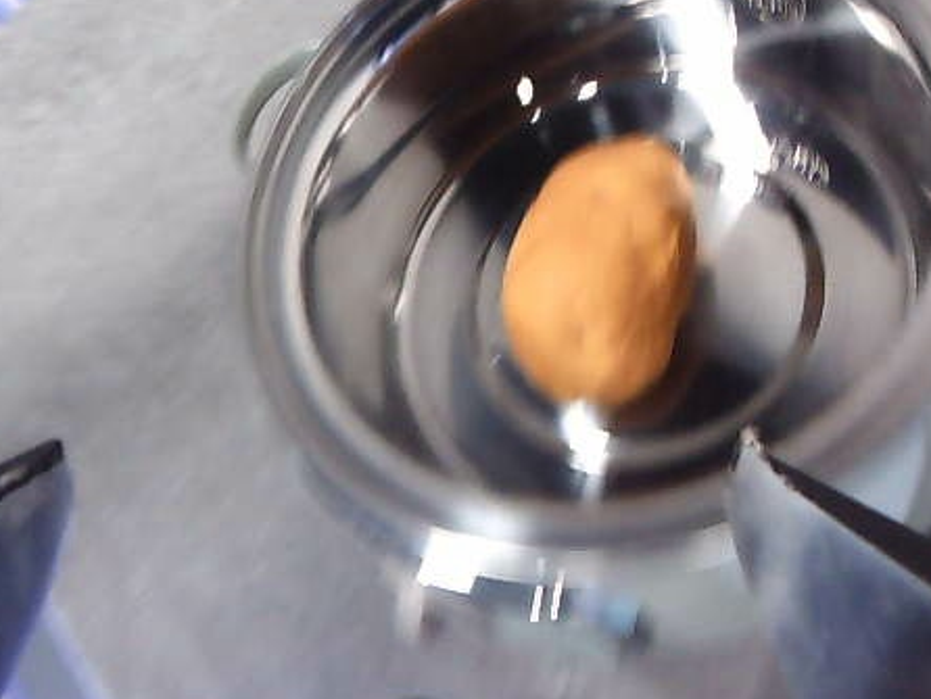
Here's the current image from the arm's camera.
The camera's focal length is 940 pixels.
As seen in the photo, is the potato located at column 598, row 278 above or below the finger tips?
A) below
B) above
B
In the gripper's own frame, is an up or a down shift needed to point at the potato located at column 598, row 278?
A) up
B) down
B
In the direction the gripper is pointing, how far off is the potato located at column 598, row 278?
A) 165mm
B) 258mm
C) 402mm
A
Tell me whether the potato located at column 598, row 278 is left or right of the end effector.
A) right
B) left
A
